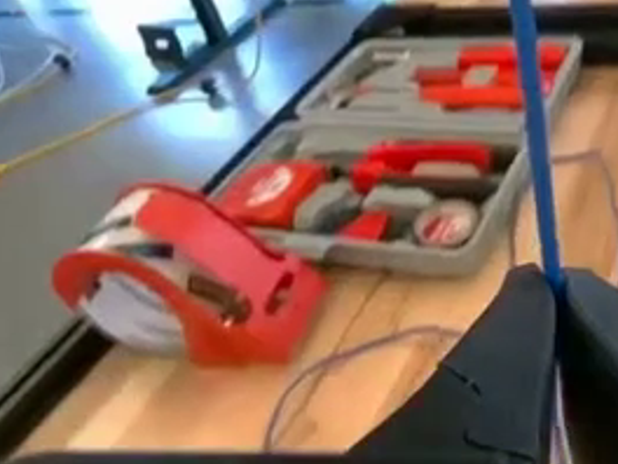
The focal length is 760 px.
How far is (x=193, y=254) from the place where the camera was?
0.407 m

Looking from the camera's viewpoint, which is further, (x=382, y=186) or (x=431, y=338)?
(x=382, y=186)

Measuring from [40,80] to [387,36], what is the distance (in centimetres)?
302.0

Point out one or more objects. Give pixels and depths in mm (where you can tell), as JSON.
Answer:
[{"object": "wire", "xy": [518, 57]}, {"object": "red tape measure", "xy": [181, 280], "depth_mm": 409}]

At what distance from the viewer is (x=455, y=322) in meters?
0.402

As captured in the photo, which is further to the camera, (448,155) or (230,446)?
(448,155)

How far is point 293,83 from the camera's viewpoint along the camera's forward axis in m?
2.676

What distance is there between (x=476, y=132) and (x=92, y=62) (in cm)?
317.3

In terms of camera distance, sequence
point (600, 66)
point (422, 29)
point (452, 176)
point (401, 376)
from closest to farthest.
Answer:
point (401, 376), point (452, 176), point (600, 66), point (422, 29)

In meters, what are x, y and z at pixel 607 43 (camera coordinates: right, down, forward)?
(0.229, -0.145, 0.545)

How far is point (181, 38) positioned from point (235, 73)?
44.4 centimetres

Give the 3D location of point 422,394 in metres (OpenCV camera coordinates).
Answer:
(0.010, 0.015, 0.069)

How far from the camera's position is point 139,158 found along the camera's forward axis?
2.574 metres

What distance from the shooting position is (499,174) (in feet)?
1.566

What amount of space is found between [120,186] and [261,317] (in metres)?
2.115

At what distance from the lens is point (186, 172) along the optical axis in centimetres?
239.9

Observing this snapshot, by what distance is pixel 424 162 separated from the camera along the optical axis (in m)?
0.496

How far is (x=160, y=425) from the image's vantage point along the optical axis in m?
0.420
